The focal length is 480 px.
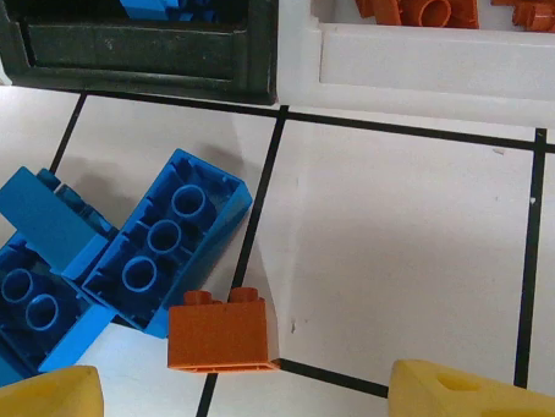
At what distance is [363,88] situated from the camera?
6.68 inches

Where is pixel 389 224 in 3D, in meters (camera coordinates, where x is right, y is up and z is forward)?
(0.042, -0.006, 0.187)

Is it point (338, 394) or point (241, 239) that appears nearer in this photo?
point (338, 394)

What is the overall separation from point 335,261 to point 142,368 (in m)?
0.08

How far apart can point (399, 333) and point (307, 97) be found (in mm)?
89

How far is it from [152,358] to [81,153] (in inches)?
3.97

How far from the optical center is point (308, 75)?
0.560ft

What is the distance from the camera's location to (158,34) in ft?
0.59

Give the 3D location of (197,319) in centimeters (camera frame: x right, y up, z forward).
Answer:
(-2.5, -3.5, 15.1)

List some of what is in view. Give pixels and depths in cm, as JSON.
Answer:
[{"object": "shallow black rectangular tray", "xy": [148, 42], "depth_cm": 18.2}, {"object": "single orange-brown plastic brick", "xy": [223, 333], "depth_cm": 14.8}, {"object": "long upturned blue brick", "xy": [161, 247], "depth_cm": 17.6}]

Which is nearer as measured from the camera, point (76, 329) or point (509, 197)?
point (76, 329)

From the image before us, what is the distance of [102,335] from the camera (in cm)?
18.4

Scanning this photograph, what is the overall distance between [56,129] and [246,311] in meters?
0.14

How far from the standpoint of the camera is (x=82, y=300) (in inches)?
6.74

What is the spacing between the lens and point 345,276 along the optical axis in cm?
18.1

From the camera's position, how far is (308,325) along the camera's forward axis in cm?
17.7

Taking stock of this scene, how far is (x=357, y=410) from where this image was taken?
0.16 meters
